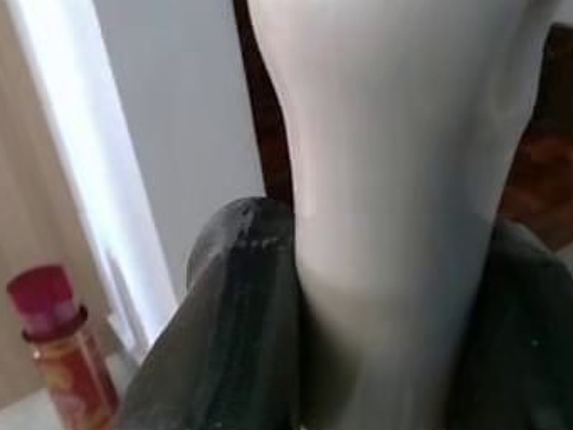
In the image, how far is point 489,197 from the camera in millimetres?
65

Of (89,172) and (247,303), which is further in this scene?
(89,172)

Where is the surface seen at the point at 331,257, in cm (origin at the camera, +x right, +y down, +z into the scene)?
(0.5, 0.4, 6.7)

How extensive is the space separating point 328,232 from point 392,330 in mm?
13

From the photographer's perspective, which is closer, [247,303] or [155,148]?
[247,303]

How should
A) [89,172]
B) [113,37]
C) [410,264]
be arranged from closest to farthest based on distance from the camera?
[410,264]
[113,37]
[89,172]

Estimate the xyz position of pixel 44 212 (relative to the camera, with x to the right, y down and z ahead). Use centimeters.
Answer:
(-39.0, -0.4, 112.7)

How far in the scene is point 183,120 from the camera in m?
0.745

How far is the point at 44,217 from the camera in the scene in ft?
3.710

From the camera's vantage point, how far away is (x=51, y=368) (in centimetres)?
103.2

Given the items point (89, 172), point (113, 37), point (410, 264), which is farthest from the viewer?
point (89, 172)

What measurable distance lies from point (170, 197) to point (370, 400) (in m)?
0.711

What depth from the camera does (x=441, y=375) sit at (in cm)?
7.6

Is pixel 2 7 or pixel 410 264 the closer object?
pixel 410 264

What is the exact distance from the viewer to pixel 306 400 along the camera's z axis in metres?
0.081

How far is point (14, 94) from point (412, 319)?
1062 millimetres

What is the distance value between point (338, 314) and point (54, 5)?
2.512ft

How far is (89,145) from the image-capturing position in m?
0.867

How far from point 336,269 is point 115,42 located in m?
0.648

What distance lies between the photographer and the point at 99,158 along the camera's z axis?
853 millimetres

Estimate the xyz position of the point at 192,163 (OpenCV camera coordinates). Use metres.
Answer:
(-0.104, -0.057, 0.770)

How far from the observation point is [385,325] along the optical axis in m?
0.070
